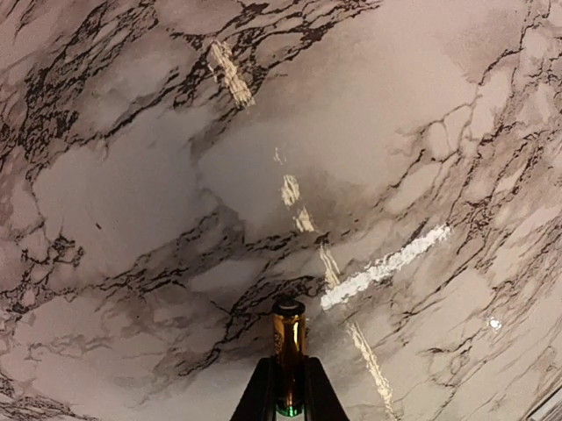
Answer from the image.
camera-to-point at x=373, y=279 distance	9.6 cm
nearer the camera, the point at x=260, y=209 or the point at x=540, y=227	The point at x=260, y=209
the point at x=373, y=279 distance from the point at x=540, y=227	9.3 cm
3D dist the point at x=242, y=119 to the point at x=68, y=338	10.3 cm
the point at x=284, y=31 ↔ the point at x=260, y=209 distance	5.2 cm
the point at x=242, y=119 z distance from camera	7.8 cm
